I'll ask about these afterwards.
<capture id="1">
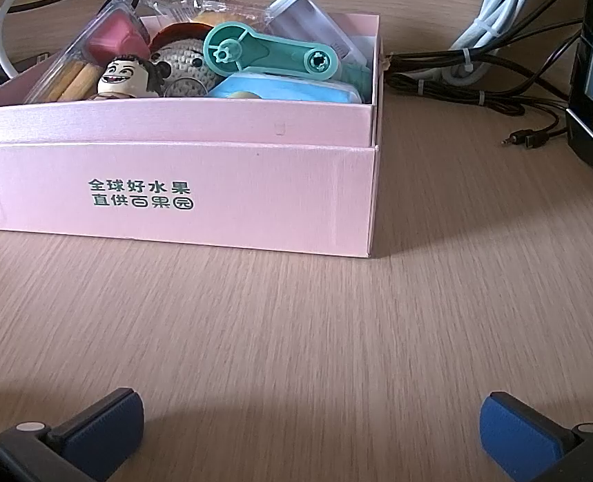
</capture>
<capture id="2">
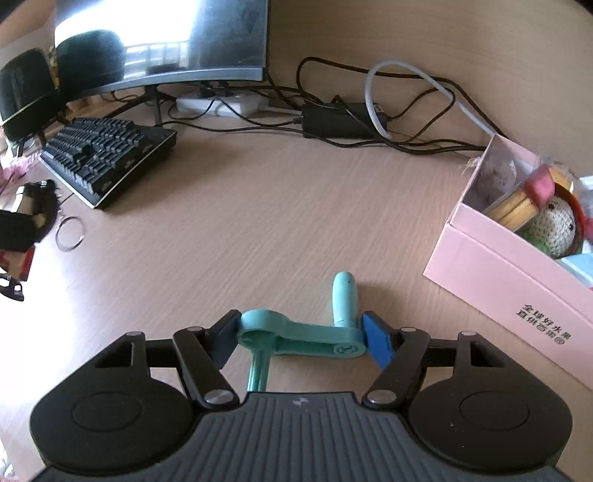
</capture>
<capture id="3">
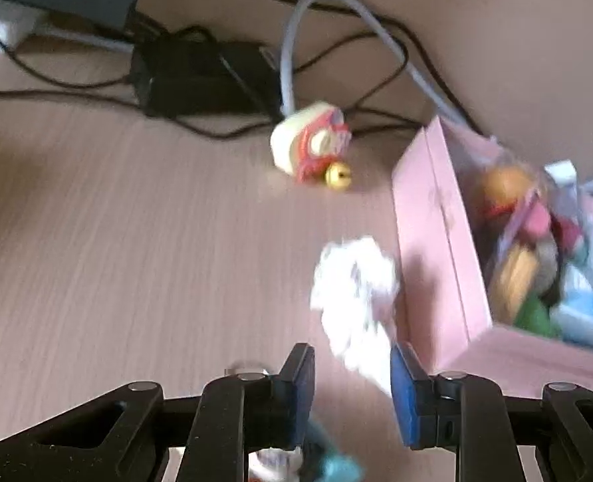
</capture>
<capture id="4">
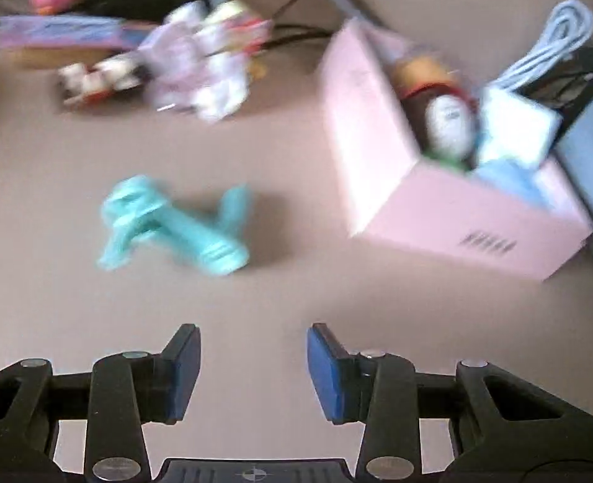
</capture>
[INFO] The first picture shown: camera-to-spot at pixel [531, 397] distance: 0.158 m
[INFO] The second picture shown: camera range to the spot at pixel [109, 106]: 0.505 m
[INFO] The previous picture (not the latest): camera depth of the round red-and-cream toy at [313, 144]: 0.330 m
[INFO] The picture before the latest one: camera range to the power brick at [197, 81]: 0.329 m
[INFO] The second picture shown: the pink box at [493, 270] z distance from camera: 0.136 m
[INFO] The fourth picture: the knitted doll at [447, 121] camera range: 0.329 m
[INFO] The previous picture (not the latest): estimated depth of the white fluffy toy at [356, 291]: 0.242 m
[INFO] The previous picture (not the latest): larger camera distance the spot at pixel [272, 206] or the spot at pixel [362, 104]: the spot at pixel [362, 104]
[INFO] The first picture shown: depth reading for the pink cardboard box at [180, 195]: 0.213 m
